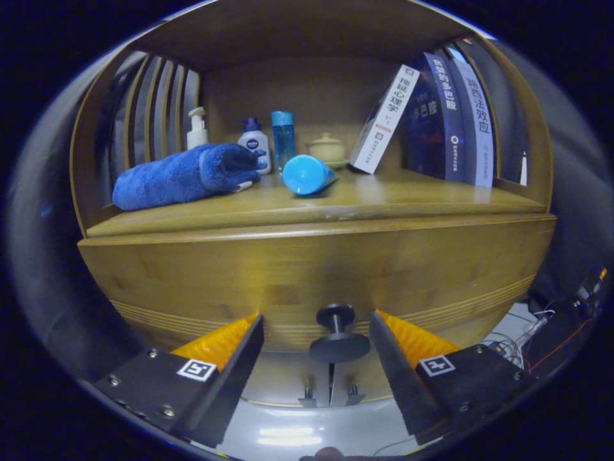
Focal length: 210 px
distance from camera to pixel <423, 129>: 28.4 centimeters.
pixel <267, 295> distance from pixel <219, 158>: 15.0 centimeters.
camera depth of pixel <321, 281>: 12.7 centimeters.
lens-to-pixel <196, 300> distance: 13.7 centimeters.
pixel <414, 358> depth from viewpoint: 7.3 centimeters.
